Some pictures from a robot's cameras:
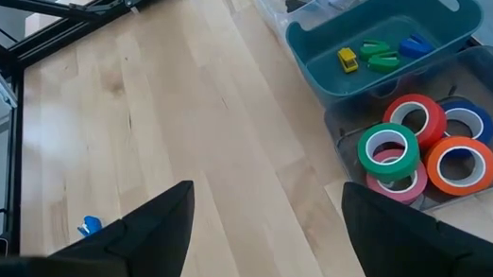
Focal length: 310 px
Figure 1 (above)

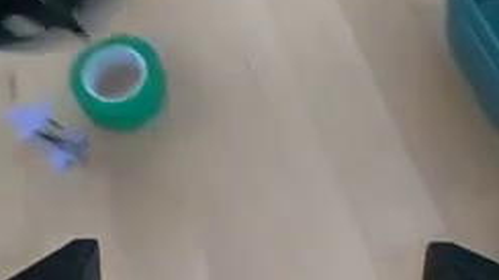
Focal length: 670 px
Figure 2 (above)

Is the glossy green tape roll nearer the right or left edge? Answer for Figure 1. Right
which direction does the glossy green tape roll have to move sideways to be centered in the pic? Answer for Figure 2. Right
